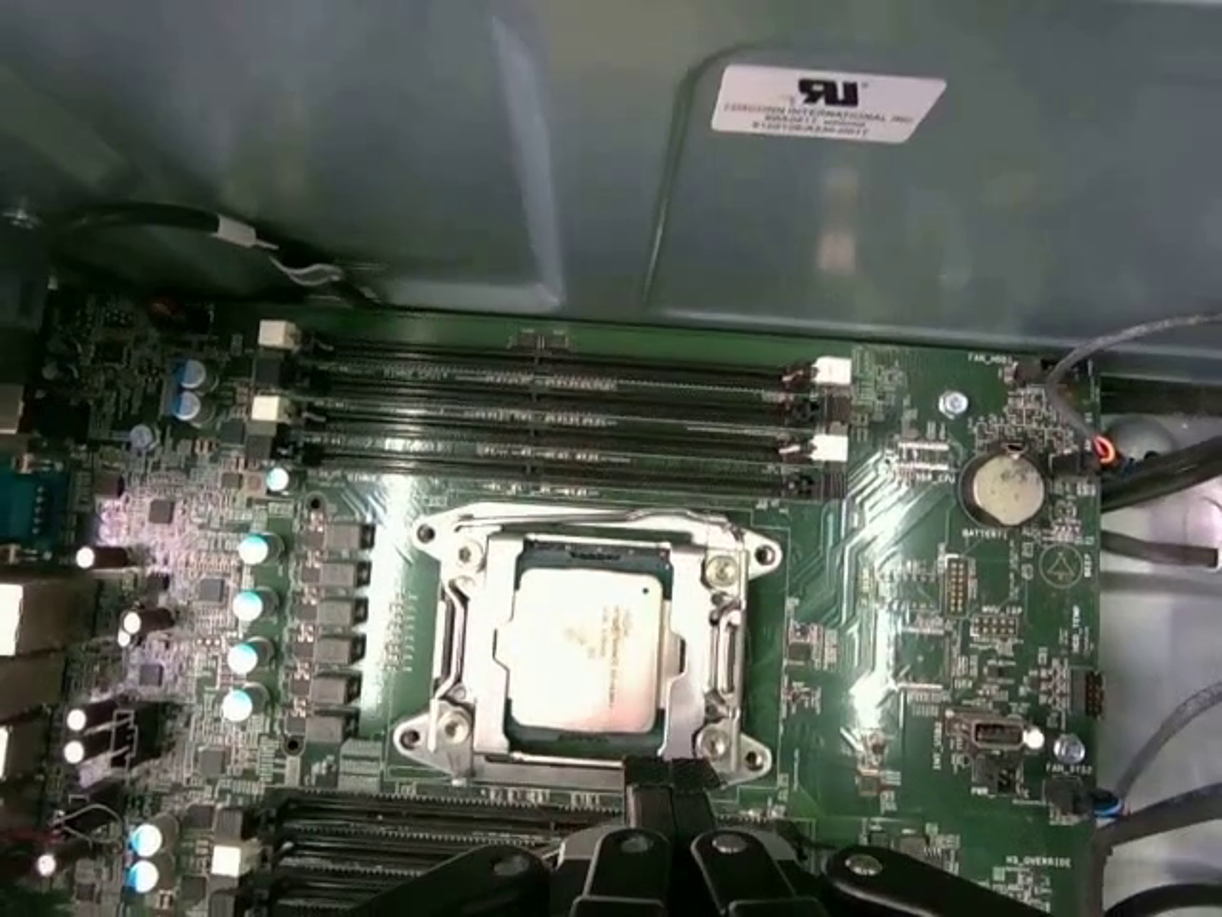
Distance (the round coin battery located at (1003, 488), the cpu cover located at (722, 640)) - 3.5 inches
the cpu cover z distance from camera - 8.0 inches
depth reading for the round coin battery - 8.2 inches
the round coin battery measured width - 0.9 inches
